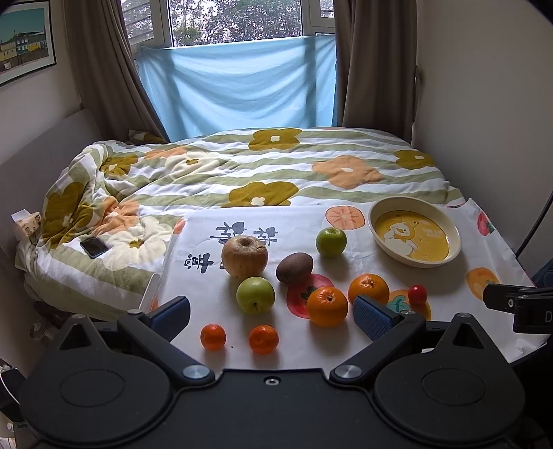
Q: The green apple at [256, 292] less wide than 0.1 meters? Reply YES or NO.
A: YES
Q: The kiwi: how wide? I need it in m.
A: 0.044 meters
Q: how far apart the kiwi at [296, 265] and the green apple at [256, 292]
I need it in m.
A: 0.082 meters
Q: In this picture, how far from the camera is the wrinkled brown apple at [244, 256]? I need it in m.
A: 0.379 meters
